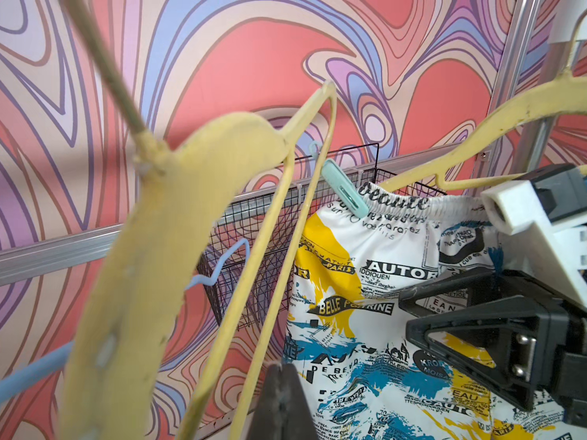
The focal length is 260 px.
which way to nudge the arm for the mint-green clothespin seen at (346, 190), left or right Right!
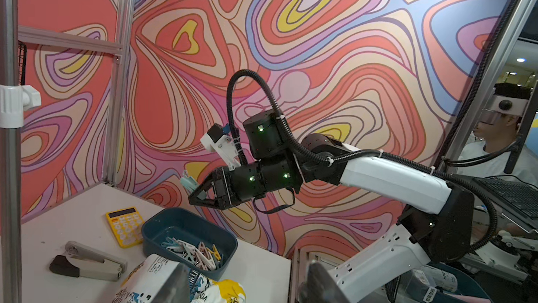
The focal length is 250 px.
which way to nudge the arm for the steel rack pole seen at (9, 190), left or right Left!
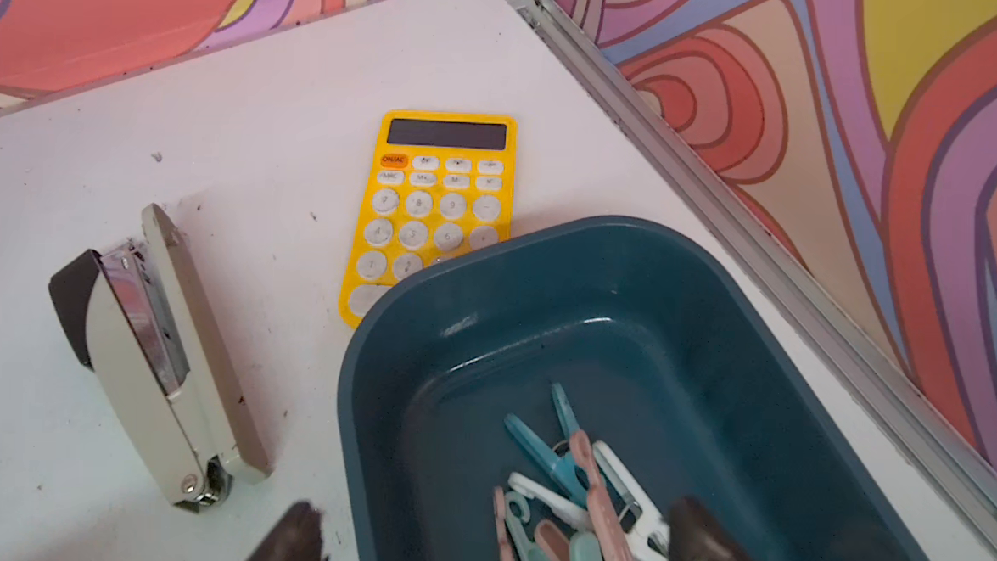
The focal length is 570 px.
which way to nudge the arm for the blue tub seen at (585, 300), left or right Right!
